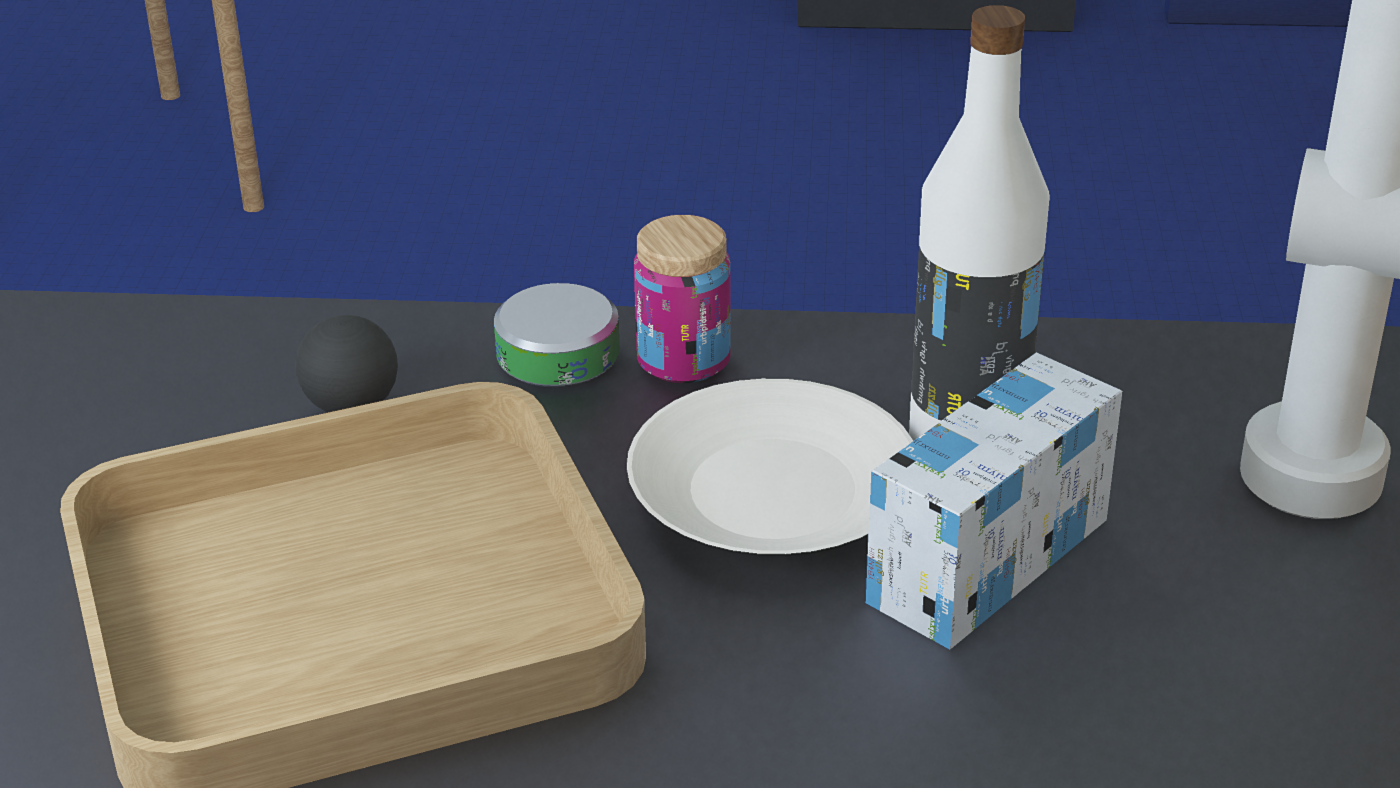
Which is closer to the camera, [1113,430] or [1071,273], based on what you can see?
[1113,430]

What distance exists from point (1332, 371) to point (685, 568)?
15.91 inches

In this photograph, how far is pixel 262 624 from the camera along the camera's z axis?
4.117 feet

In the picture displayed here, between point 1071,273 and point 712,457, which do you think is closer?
point 712,457

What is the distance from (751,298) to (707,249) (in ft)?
4.313

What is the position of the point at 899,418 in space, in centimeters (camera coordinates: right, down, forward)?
(13.2, 1.6, 142.2)

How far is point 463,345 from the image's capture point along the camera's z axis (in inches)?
59.03

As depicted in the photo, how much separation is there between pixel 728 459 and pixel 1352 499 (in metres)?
0.387

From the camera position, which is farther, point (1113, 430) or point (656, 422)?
point (656, 422)

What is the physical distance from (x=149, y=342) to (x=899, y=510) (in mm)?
589

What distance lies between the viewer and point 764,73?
323.9 centimetres

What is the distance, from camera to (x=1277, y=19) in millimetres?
3343

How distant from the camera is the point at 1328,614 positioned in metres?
1.256

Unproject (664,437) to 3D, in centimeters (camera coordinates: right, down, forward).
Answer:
(-2.3, 2.8, 137.7)

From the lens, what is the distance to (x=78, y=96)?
320.3 cm

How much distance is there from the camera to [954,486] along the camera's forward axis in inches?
47.17

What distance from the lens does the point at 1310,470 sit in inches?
51.65
